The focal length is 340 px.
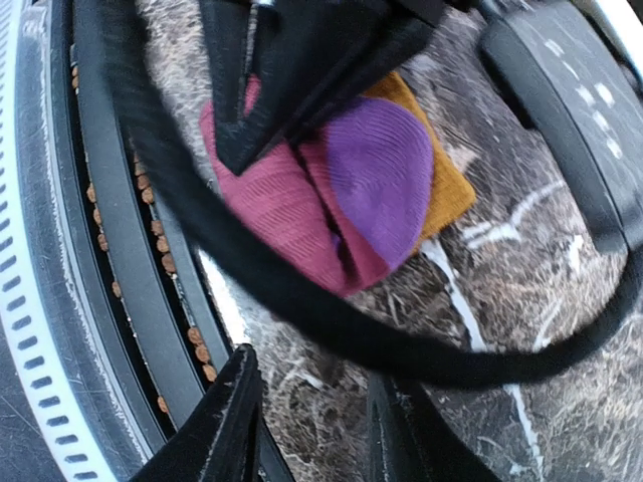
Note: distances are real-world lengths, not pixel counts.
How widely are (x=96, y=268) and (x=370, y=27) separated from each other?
0.483 ft

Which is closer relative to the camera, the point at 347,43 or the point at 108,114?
the point at 347,43

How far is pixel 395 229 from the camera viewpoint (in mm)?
124

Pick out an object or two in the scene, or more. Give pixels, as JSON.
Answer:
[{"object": "black cable", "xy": [332, 336]}]

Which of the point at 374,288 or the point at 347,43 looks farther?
the point at 374,288

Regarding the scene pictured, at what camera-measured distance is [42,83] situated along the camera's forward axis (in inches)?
5.67

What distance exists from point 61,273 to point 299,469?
5.62 inches

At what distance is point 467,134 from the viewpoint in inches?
5.72

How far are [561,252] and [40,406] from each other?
278 millimetres

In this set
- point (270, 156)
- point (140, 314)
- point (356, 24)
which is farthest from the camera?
point (140, 314)

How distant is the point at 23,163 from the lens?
13.9 centimetres

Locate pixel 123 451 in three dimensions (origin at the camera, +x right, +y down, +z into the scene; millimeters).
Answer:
(-90, 100, 126)

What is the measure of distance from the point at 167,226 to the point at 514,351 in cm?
16.8

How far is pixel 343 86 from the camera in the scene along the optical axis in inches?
4.02

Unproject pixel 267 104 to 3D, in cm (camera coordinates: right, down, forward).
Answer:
(-1.3, -3.9, 9.3)

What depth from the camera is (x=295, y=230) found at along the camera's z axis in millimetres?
113

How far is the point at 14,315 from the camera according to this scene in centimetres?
13.2

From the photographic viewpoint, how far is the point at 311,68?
7.9 cm
